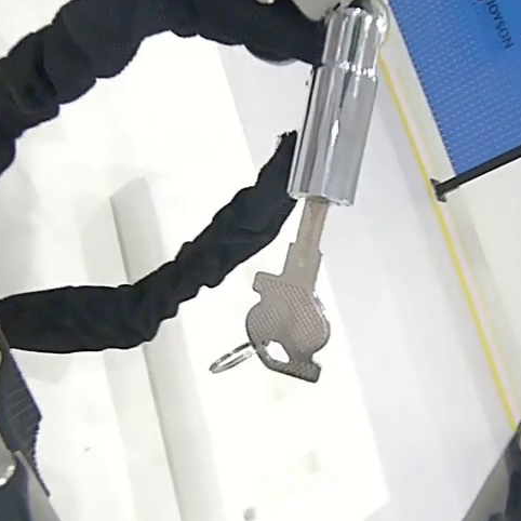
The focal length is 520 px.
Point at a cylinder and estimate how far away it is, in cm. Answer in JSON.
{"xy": [330, 146], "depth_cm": 13.9}
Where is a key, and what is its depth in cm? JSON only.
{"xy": [286, 329], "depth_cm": 15.6}
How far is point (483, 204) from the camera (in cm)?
322.2
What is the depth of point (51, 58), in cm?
16.4
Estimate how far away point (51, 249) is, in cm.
34.6
